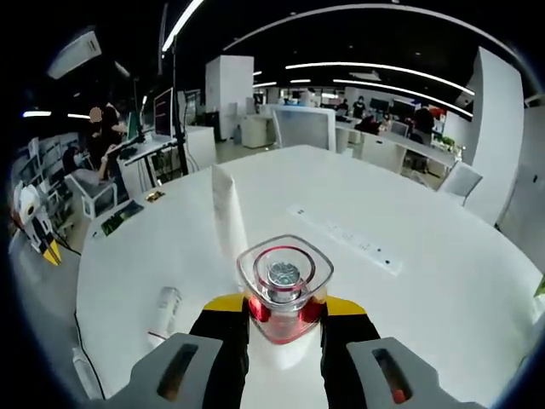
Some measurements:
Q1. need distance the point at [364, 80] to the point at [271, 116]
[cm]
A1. 364.0 cm.

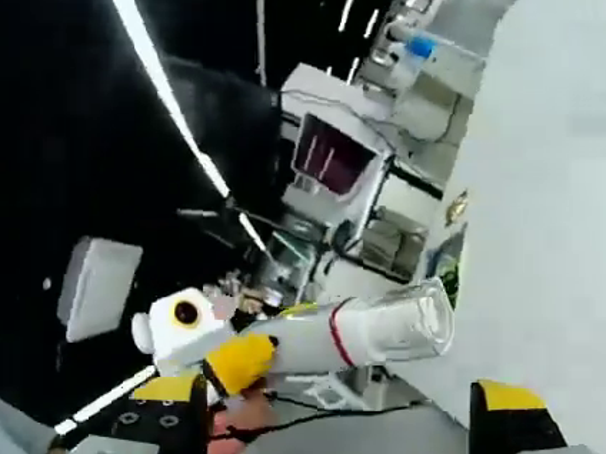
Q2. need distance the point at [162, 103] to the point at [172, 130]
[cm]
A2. 41.3 cm.

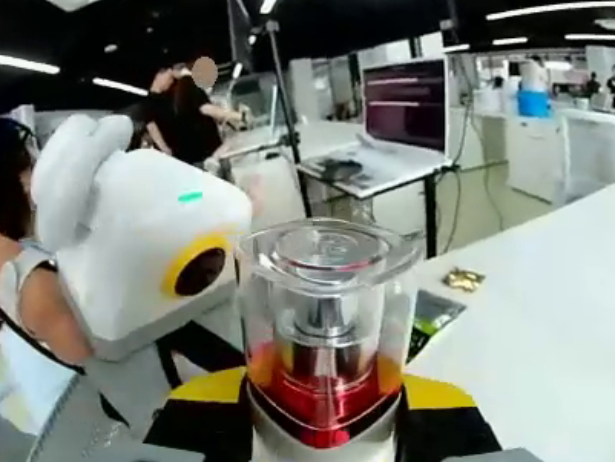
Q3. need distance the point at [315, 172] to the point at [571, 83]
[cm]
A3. 558.9 cm.

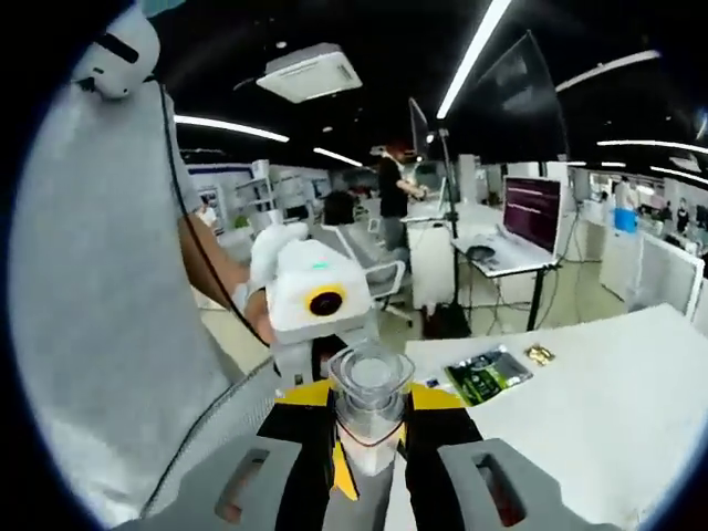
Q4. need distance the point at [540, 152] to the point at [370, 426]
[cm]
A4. 66.1 cm.

